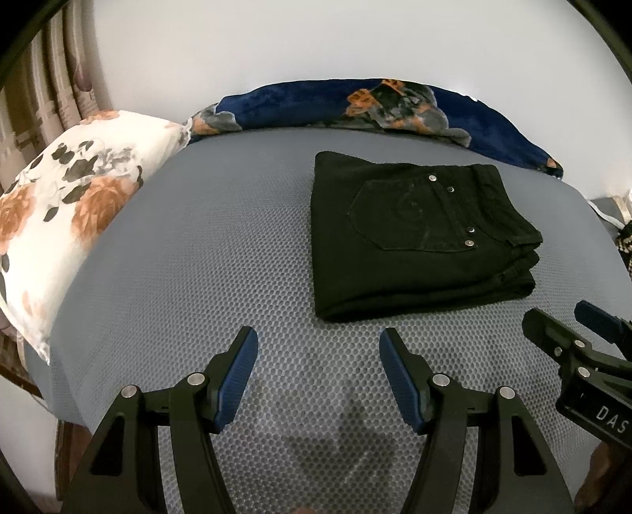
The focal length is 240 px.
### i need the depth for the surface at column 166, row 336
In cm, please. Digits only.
20.3

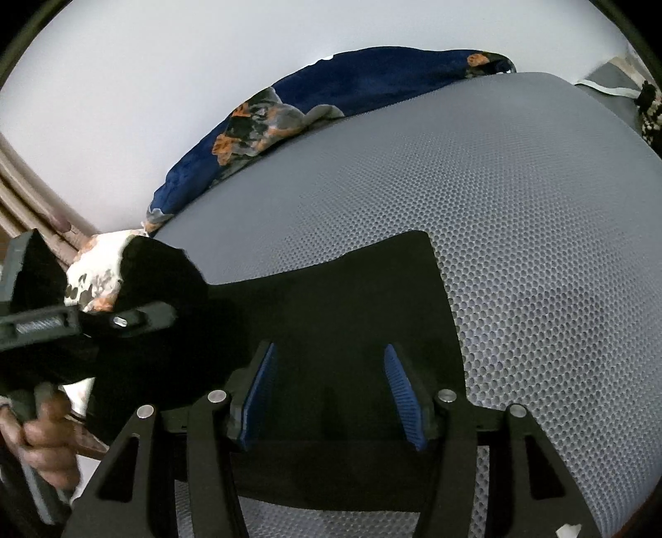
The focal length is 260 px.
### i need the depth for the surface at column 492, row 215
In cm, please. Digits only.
18.1

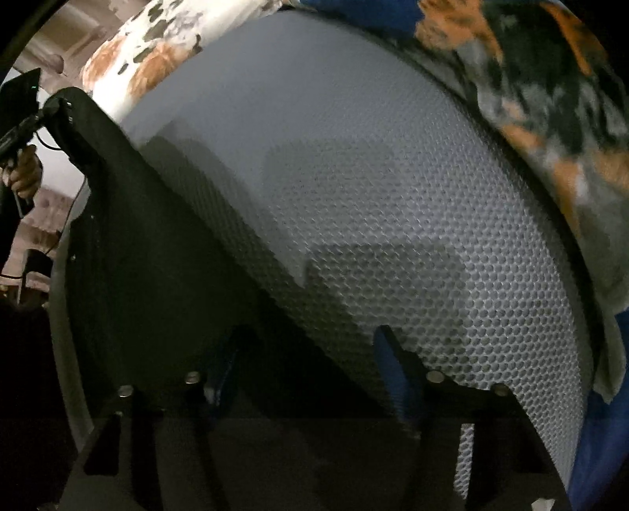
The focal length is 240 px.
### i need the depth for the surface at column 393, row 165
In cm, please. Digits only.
13.9

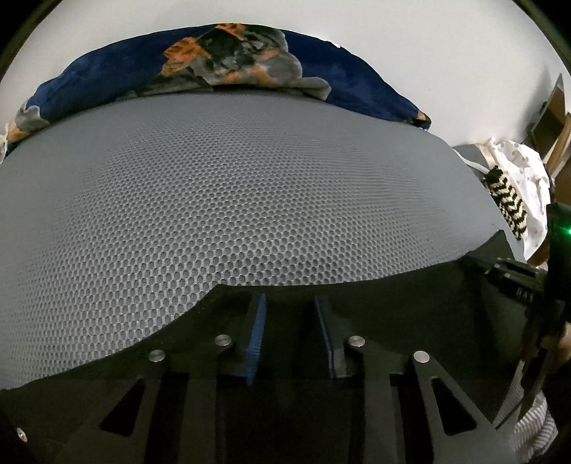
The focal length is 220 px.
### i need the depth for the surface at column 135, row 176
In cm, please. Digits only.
15.9

